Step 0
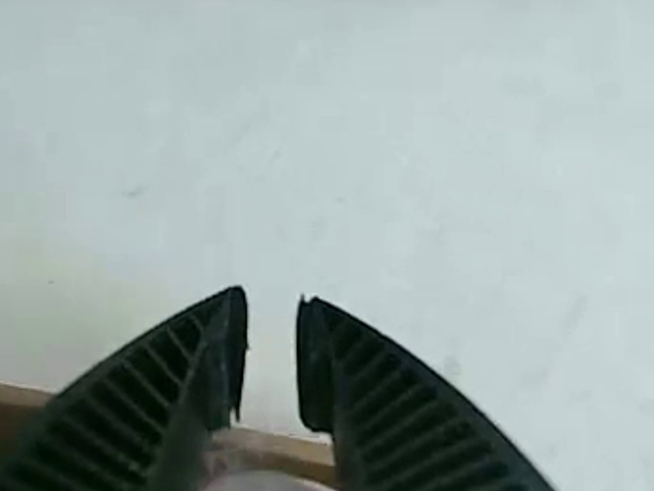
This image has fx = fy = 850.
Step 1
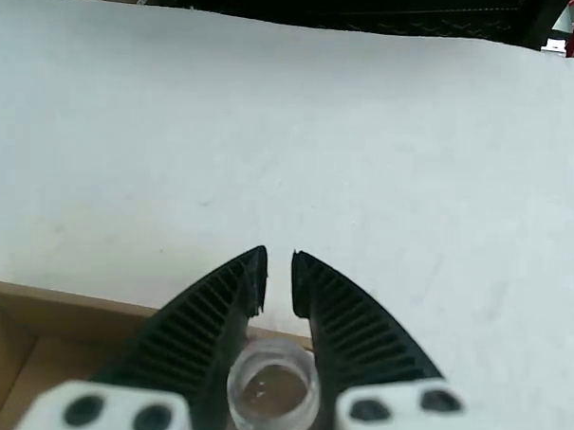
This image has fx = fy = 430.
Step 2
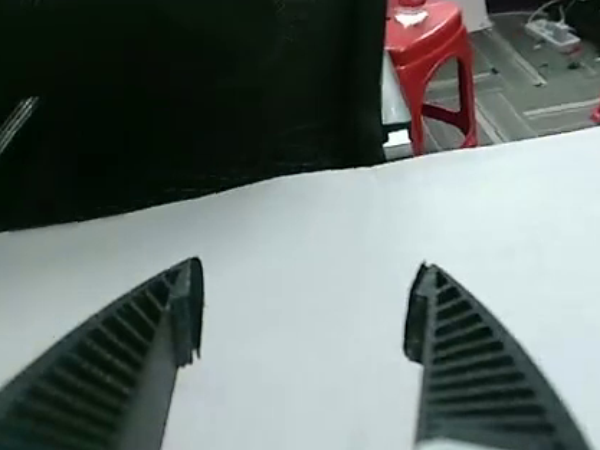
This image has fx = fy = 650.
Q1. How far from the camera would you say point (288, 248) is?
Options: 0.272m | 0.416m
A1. 0.416m

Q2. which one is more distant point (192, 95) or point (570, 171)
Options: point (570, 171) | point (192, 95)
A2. point (192, 95)

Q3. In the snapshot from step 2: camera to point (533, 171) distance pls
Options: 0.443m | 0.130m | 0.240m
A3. 0.443m

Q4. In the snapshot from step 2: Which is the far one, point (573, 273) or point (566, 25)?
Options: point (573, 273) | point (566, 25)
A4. point (566, 25)

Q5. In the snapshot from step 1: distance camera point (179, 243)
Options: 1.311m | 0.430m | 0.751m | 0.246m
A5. 0.246m

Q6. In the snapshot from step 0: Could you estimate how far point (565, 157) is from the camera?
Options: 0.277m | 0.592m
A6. 0.277m

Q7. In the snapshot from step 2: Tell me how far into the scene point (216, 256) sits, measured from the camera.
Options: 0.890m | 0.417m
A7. 0.417m

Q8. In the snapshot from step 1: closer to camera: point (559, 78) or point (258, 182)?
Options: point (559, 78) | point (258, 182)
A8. point (258, 182)

